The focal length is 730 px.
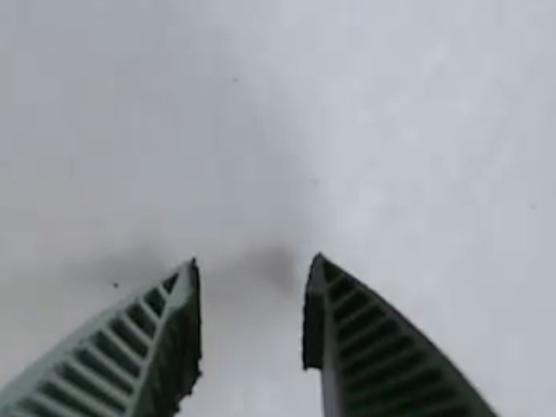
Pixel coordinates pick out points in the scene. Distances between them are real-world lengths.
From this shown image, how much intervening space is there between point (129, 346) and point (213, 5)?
57 millimetres

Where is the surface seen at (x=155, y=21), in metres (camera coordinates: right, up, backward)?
(-0.020, 0.031, -0.118)

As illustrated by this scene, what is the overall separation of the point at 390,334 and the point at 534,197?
37 millimetres

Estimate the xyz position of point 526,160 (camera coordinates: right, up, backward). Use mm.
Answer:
(43, 9, -129)

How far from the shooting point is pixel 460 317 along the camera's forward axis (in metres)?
0.132

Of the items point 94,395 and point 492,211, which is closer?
point 94,395

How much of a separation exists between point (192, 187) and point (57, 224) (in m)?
0.023

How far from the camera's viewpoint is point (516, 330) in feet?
0.439

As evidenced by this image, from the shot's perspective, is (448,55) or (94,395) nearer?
(94,395)

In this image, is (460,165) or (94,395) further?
(460,165)

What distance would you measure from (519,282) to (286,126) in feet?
0.165

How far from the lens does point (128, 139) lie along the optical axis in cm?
12.0

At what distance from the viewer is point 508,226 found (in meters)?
0.131

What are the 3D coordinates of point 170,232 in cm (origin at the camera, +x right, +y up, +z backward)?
(-1.8, -0.4, -12.3)

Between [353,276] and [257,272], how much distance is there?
18 millimetres

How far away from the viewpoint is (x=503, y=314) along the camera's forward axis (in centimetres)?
13.3

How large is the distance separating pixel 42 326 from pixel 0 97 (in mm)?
39

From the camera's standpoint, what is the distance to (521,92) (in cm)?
12.8

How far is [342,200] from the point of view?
0.415 ft

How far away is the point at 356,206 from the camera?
12.7 centimetres

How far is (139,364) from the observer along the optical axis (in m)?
0.097
